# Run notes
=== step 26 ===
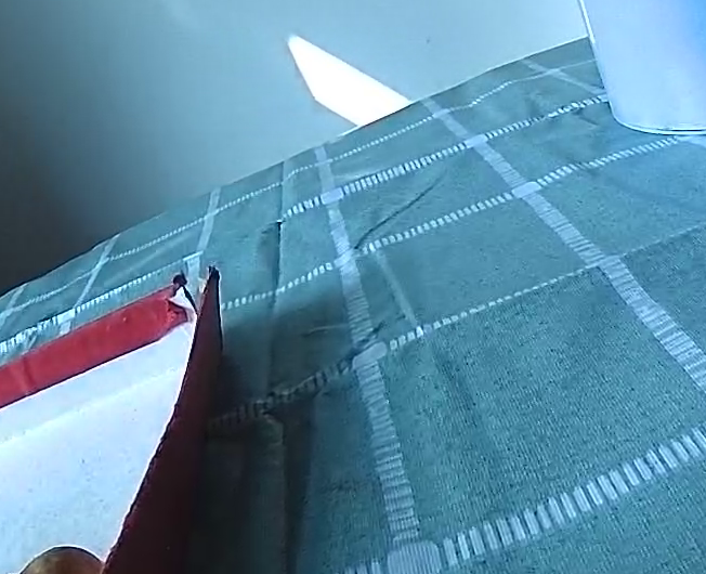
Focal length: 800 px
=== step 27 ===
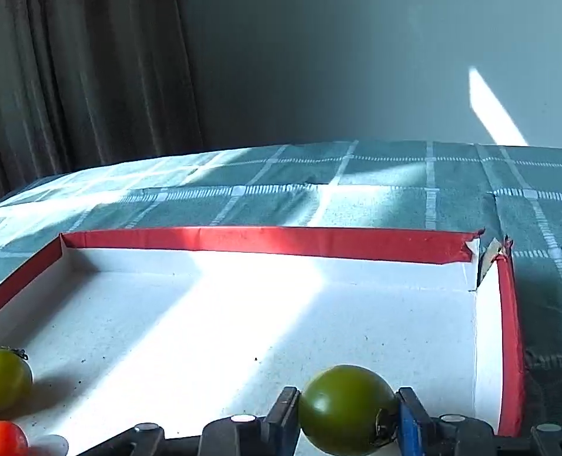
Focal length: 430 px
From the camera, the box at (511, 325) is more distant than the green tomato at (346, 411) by 4 centimeters.
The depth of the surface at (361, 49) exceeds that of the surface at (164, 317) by 72 centimeters.
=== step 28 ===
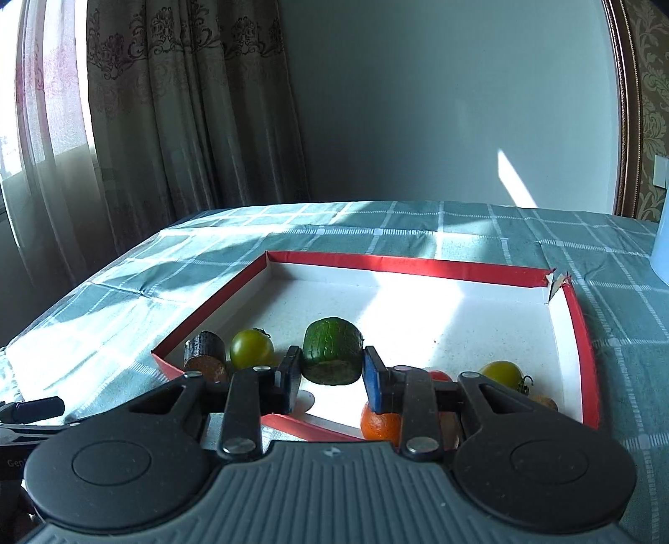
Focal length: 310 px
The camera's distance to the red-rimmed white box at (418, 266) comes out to 29 centimeters.
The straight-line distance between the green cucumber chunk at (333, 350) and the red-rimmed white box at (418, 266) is 19 centimeters.
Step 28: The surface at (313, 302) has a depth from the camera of 31 centimeters.
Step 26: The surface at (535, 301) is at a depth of 27 centimeters.
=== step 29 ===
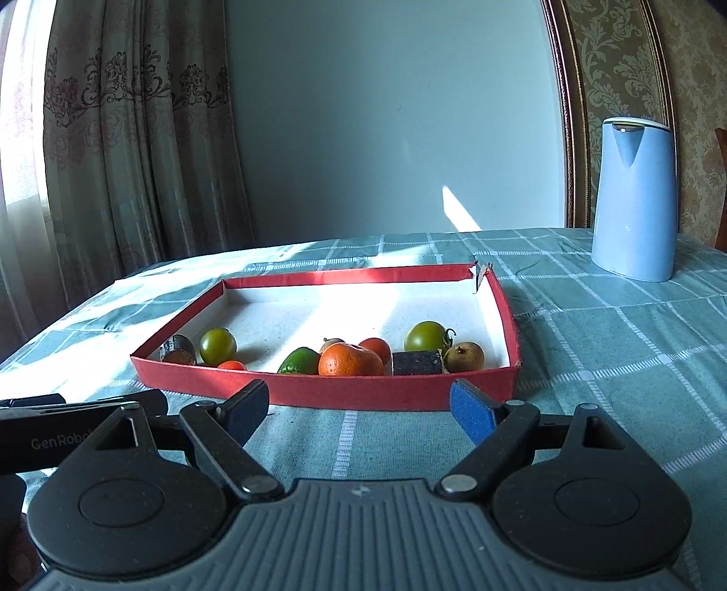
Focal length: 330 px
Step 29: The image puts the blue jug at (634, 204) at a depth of 33 centimeters.
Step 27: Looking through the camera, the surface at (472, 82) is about 86 centimeters away.
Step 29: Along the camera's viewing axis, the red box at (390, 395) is 21 centimeters out.
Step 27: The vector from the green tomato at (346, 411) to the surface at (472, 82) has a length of 93 centimeters.
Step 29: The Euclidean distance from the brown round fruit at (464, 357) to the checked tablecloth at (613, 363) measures 14 centimeters.
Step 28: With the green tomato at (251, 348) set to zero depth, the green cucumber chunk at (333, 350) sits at -10 centimeters.
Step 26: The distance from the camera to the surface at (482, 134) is 48 centimeters.
